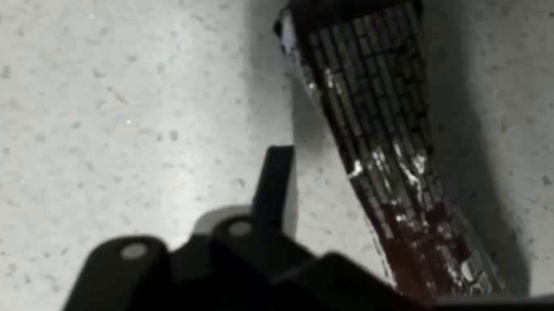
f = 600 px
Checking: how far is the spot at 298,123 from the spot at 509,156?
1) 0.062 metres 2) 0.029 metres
1) 0.062 metres
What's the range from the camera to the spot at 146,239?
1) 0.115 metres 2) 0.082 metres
1) 0.115 metres
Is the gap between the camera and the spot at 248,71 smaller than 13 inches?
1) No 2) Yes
2) Yes
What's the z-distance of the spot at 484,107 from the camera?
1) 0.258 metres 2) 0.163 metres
2) 0.163 metres
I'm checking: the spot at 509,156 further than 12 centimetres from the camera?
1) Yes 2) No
1) Yes
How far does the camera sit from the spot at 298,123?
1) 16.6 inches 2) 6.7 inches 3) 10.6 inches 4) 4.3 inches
2) 6.7 inches
